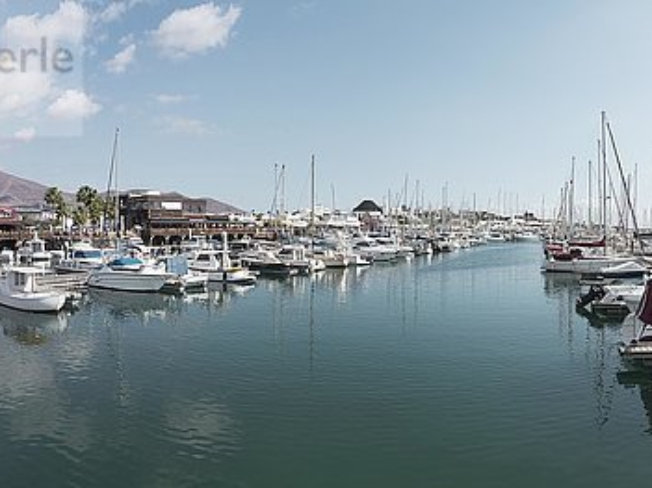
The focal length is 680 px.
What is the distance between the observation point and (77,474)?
54.0 feet

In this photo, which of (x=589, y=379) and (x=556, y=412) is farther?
(x=589, y=379)

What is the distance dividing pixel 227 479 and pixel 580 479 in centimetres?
821

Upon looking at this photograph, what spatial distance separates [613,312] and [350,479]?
29.6 meters

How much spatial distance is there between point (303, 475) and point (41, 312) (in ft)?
105

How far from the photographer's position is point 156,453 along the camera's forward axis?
17637 mm

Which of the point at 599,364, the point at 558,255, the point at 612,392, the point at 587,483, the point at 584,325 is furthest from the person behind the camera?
the point at 558,255

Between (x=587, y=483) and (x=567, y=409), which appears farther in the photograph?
(x=567, y=409)

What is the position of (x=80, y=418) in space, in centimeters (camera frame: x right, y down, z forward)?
(-743, 531, 2093)

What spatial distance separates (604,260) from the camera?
6340 cm

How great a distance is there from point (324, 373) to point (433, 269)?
53018 mm

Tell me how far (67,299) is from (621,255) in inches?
2022

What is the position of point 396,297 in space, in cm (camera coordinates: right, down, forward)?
(543, 413, 5144)

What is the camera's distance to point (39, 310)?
43.1m

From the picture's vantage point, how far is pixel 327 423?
19.9m

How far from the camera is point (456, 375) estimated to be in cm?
2519

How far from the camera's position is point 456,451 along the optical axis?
17.2 metres

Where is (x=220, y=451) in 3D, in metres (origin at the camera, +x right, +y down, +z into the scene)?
(-2.72, 5.37, 17.60)

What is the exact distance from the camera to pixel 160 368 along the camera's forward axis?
90.9 ft

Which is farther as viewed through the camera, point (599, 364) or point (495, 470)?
point (599, 364)

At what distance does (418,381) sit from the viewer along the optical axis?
24482mm

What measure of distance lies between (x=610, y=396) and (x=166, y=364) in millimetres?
17298

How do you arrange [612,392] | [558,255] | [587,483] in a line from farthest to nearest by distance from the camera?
[558,255] > [612,392] > [587,483]
